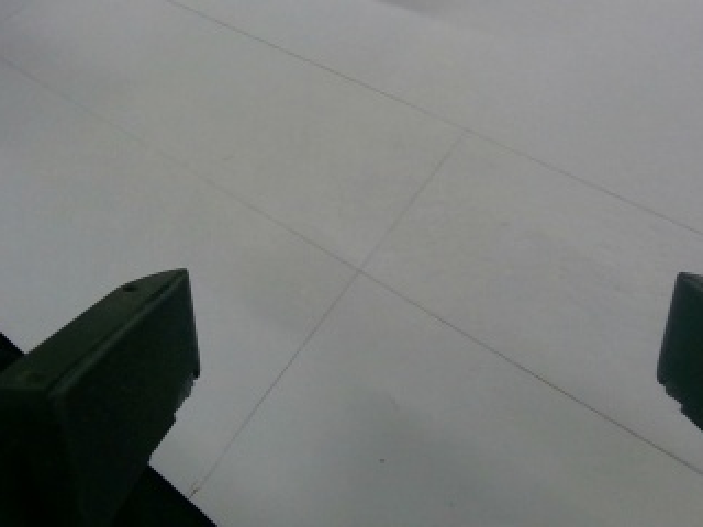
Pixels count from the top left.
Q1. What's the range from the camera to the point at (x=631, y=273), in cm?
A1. ~19.2 centimetres

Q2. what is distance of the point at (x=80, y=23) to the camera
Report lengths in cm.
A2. ~31.3 centimetres

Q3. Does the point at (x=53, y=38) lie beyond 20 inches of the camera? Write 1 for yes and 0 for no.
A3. 0

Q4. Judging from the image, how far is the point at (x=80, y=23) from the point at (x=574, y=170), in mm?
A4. ~313 millimetres

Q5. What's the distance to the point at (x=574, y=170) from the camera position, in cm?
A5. ~21.8 centimetres

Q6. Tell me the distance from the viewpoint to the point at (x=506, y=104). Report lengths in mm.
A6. ~240 millimetres

